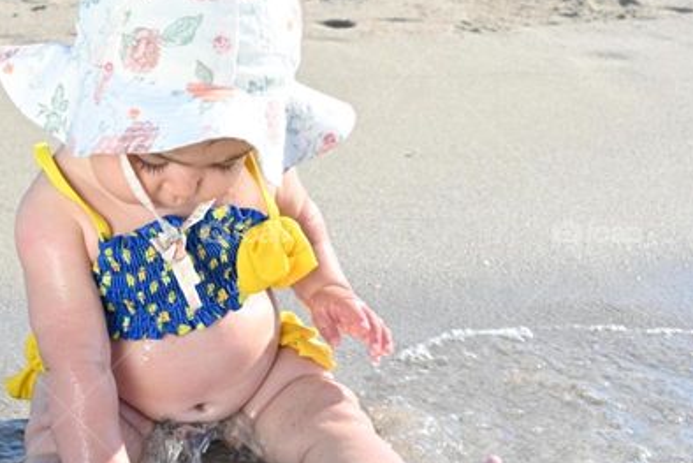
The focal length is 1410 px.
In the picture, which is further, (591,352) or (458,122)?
(458,122)

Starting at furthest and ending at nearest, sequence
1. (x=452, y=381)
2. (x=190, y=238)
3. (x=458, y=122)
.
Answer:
1. (x=458, y=122)
2. (x=452, y=381)
3. (x=190, y=238)

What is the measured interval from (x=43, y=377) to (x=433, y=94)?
2376 millimetres

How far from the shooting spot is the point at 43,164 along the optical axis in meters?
1.98

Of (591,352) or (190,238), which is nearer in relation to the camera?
(190,238)

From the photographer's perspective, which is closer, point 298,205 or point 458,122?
point 298,205

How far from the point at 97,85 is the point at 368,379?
0.82 meters

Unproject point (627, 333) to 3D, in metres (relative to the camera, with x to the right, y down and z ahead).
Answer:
(0.51, 0.19, 2.65)

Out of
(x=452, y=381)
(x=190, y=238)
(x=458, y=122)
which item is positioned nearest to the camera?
(x=190, y=238)

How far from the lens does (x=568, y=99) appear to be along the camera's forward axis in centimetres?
425

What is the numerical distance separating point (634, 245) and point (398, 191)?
22.6 inches

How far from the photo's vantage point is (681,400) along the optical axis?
2325mm

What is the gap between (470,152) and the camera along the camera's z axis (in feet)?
12.2

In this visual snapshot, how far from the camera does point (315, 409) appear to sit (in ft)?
6.76

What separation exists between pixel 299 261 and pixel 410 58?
106 inches

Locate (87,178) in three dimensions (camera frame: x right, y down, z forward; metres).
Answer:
(-0.37, -0.07, 1.96)

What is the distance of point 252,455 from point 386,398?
304 millimetres

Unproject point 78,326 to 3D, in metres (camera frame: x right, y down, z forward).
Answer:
(-0.37, 0.13, 1.94)

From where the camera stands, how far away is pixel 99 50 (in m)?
1.82

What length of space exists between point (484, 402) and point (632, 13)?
342 centimetres

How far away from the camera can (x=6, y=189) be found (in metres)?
3.25

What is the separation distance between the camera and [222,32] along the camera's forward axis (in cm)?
180

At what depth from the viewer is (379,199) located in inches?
131
